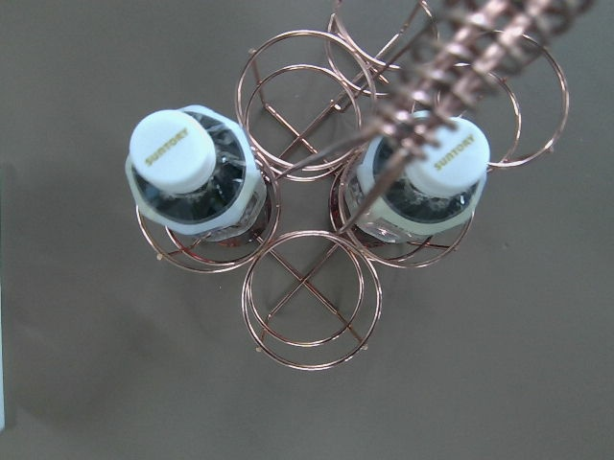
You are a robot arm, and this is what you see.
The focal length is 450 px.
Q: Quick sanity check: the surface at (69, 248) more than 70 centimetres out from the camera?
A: no
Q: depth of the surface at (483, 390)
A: Its depth is about 40.4 centimetres.
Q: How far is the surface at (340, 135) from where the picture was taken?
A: Estimated at 40.0 centimetres.
